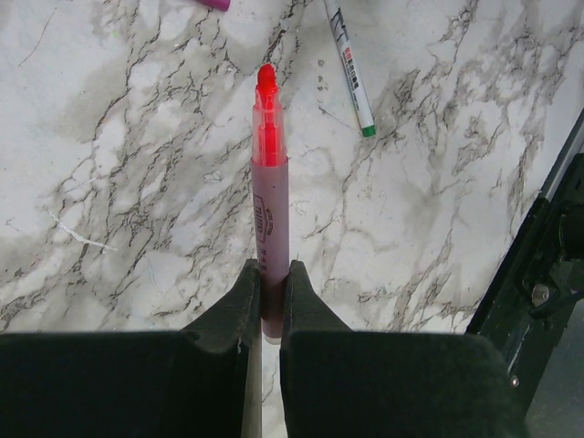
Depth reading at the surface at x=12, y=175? About 184 mm.
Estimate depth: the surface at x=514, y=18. About 376 mm.
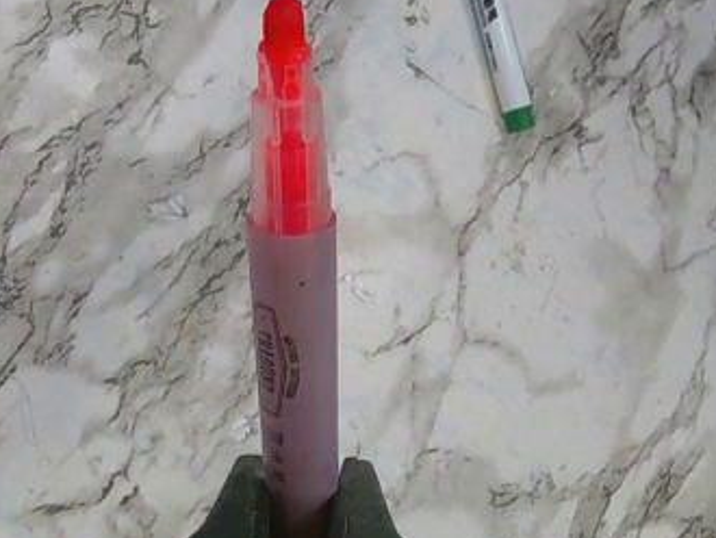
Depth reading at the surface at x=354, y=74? About 284 mm.
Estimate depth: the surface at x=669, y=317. About 342 mm.
